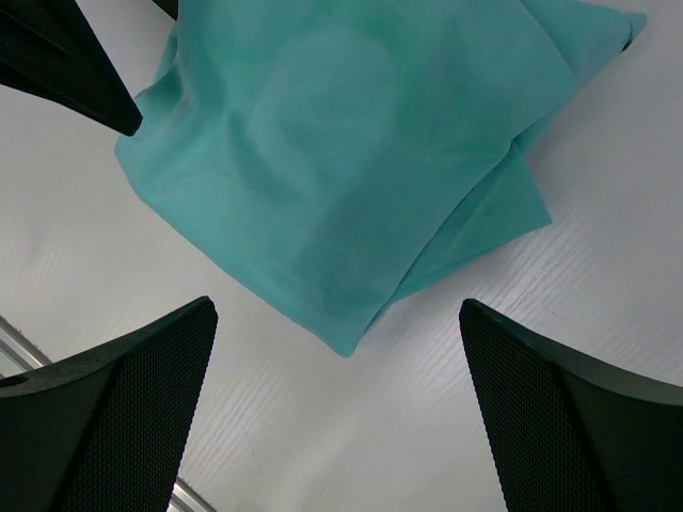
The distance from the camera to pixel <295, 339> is two hundred fifty-eight millimetres.
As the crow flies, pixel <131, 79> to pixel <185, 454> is two hundred fifty-nine millimetres.
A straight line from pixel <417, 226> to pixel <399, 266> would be twenty-one millimetres long.
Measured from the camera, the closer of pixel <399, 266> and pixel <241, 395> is pixel <399, 266>.
